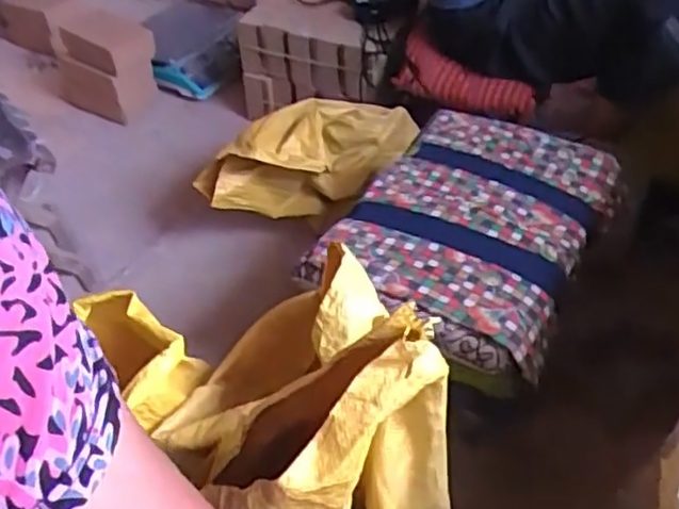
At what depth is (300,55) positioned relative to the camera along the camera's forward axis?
155.9 cm

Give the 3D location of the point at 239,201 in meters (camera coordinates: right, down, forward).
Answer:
(-0.186, -0.098, 1.292)

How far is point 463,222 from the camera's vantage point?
3.092 ft

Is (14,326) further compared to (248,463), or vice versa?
(248,463)

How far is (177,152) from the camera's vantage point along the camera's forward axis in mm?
1646

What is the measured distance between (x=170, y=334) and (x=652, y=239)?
3.154ft

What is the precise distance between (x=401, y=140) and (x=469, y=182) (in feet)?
1.38

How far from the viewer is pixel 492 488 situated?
105.6 centimetres

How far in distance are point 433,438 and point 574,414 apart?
52.4 cm

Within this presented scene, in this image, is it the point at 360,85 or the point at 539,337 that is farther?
the point at 360,85

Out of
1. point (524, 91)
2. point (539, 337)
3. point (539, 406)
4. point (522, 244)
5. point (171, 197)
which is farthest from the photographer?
point (171, 197)

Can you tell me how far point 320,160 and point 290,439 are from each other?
76.7cm

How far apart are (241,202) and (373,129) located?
31.0cm

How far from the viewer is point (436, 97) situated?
144.4cm

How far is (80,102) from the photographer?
185.8 cm

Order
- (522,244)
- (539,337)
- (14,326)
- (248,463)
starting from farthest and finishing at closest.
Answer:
(522,244) > (539,337) > (248,463) > (14,326)

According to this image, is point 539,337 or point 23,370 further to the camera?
point 539,337

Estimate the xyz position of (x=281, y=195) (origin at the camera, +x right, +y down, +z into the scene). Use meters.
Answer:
(-0.111, -0.114, 1.345)

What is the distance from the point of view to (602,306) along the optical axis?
1200 mm

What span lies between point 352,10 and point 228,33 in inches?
16.30

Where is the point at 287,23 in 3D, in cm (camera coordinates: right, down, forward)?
(-13.0, -57.6, 173.5)

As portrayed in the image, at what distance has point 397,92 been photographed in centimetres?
143.8

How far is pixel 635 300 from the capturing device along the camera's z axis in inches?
45.34
